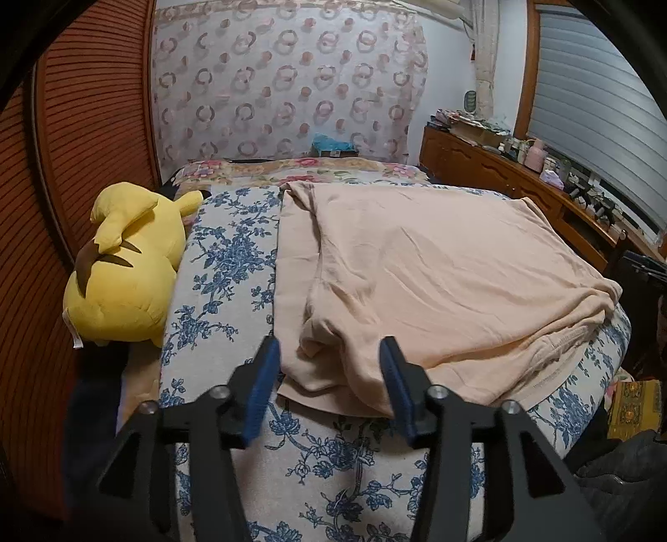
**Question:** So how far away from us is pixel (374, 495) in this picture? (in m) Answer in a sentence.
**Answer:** Along the camera's viewing axis, pixel (374, 495) is 0.104 metres out.

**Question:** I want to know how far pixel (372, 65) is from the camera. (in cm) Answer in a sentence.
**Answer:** From where the picture was taken, pixel (372, 65) is about 151.7 centimetres away.

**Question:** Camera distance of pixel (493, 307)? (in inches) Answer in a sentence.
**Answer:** The distance between the lens and pixel (493, 307) is 8.7 inches.

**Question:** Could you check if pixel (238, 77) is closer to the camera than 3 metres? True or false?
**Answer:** True

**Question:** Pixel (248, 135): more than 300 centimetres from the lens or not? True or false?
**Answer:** False

